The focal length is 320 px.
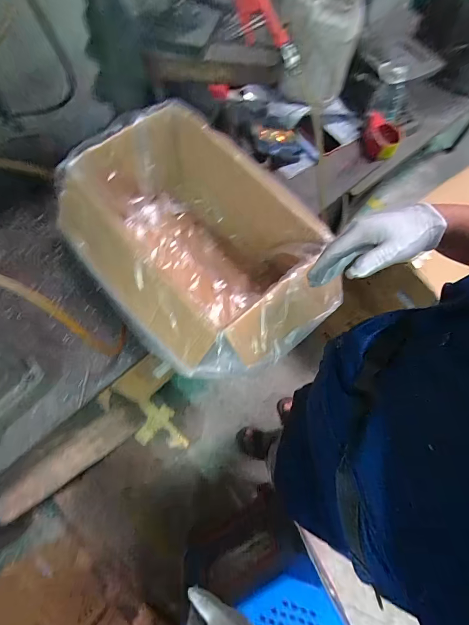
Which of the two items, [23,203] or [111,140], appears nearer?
[111,140]

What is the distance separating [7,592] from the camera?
2.502 ft

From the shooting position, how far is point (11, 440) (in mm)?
604

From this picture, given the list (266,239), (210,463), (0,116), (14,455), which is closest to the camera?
(14,455)

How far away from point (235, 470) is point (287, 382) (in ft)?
1.312

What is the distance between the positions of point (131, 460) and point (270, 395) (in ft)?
1.907

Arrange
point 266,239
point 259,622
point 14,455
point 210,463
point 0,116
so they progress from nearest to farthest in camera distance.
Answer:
1. point 259,622
2. point 14,455
3. point 266,239
4. point 0,116
5. point 210,463

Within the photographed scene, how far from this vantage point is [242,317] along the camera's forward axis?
0.506 meters

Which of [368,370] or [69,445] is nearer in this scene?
[368,370]

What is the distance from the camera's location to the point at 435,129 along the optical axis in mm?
1262

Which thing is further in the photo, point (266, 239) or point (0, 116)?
point (0, 116)

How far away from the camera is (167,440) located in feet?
3.815

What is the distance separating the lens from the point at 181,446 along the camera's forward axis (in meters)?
1.172

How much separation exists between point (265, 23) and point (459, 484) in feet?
2.616

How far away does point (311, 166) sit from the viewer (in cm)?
91.7

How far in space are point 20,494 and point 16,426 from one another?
340 millimetres

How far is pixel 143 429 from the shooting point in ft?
3.756

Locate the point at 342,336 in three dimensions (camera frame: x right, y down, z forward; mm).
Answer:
(139, 31, 410)

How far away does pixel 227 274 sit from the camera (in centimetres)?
73.9

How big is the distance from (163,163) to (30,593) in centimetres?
110.8

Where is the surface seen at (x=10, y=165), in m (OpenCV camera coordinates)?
(-0.378, -0.249, 0.538)

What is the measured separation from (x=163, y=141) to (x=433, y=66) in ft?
3.300

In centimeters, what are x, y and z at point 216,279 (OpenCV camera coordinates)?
(-4.1, -7.7, 73.4)
